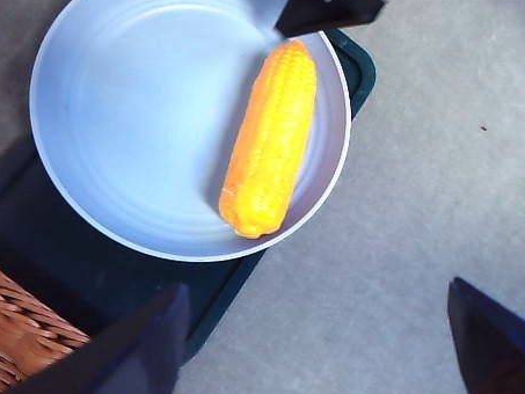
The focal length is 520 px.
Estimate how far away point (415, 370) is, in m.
0.383
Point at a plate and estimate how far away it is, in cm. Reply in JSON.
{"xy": [115, 100], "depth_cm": 35.0}
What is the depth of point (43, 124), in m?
0.316
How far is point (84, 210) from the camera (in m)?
0.309
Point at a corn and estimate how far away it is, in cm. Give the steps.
Pixel: (272, 138)
Edge pixels: (243, 235), (302, 44)
Apparent span = sqrt((302 - 243)^2 + (235 - 44)^2) = 200 px
True span: about 13.9 cm
Distance from the camera = focal length * true span / apparent span = 520 * 13.9 / 200 = 36.1 cm
